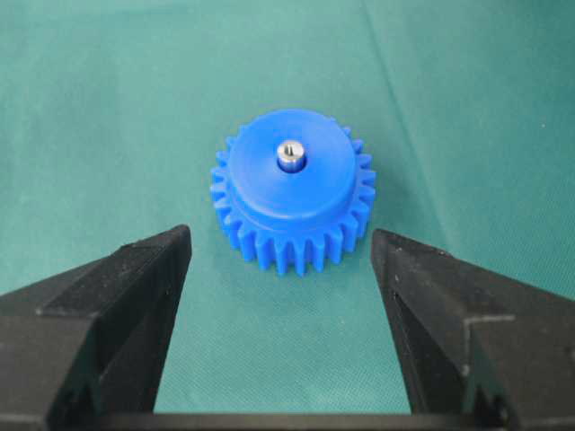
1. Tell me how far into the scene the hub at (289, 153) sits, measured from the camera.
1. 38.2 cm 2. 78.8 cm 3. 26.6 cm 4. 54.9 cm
3. 26.6 cm
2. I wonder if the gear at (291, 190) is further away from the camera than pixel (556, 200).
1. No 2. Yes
1. No
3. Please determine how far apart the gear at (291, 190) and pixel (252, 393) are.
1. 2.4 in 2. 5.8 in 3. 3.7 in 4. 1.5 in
3. 3.7 in
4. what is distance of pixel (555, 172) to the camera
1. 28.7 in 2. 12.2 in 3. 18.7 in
2. 12.2 in
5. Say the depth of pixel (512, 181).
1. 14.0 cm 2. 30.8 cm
2. 30.8 cm
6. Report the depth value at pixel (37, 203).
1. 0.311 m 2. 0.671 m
1. 0.311 m
